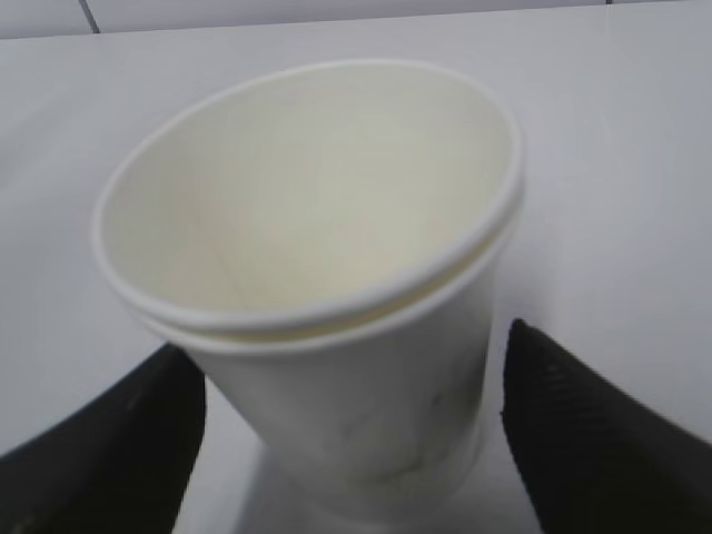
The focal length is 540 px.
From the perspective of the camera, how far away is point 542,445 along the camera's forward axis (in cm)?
10.0

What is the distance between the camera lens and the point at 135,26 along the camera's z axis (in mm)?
463

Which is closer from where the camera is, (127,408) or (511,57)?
(127,408)

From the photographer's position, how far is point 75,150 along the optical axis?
1.002 feet

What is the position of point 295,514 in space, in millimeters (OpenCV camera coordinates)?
(-15, 64, 132)

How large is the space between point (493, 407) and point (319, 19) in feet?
1.140

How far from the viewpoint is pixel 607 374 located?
0.145m

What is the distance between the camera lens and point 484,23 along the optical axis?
1.103 ft

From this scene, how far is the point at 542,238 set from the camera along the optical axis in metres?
0.187

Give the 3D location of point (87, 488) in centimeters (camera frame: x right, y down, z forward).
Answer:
(-3.5, 3.1, 7.1)

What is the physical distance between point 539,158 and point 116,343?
173mm

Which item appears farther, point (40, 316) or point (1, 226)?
point (1, 226)

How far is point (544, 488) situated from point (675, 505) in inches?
1.66

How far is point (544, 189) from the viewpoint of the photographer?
207mm

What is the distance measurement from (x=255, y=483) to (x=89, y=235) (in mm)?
150

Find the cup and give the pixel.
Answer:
[335,279]

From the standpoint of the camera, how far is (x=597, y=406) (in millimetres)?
85
